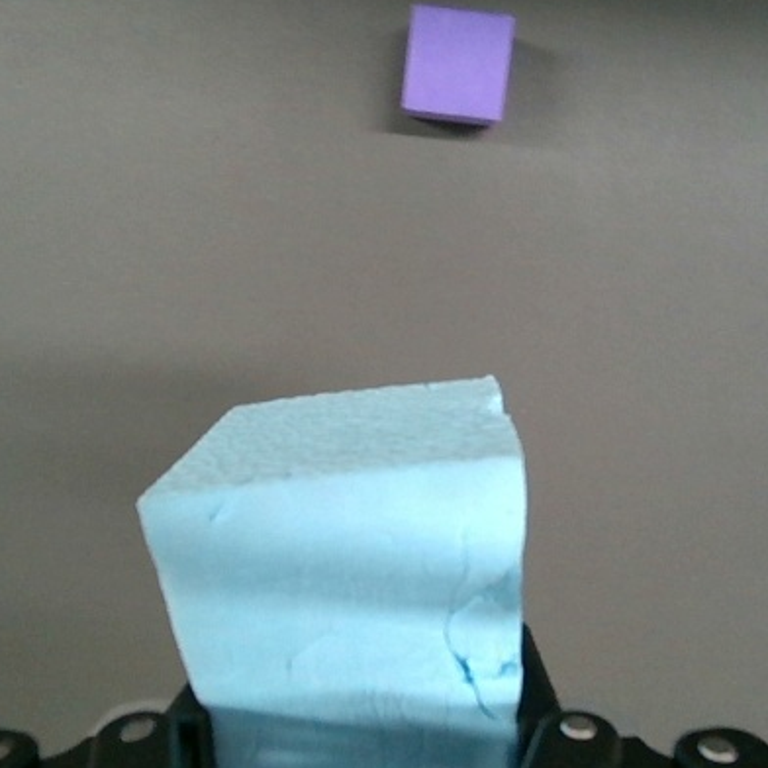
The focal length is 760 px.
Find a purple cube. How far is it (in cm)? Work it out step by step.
Pixel: (461, 63)
Opposite edges: (404, 59), (509, 72)
Size in the image = √((509 − 404)² + (72 − 59)²) = 106 px
Physical size ≈ 6.5 cm
Depth = focal length × physical size ÷ size in the image = 760 × 6.5 ÷ 106 = 46.6 cm
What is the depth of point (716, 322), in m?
0.563
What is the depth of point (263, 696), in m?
0.118
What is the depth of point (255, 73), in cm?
52.0
